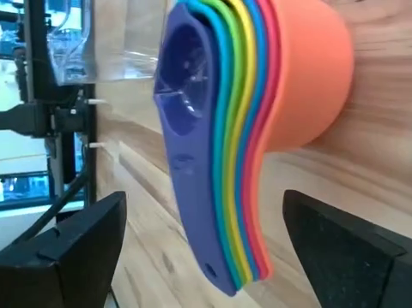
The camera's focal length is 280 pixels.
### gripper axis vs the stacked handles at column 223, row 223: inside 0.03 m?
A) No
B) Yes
B)

